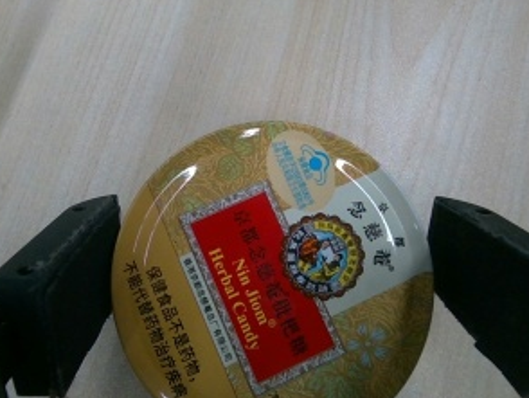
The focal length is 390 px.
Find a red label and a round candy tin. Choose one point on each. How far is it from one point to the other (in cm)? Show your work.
Red label: pixel (277, 321), depth ≈ 8.4 cm
Round candy tin: pixel (272, 272), depth ≈ 8.5 cm
Difference across the image ≈ 1.0 cm
Depth difference = 8.5 − 8.4 = 0.1 cm
Straight-line distance = √(difference across the image² + depth difference²) = √(1.0² + 0.1²) = 1.0 cm
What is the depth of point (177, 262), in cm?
8.5
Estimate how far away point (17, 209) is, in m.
0.108
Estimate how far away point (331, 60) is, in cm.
12.1
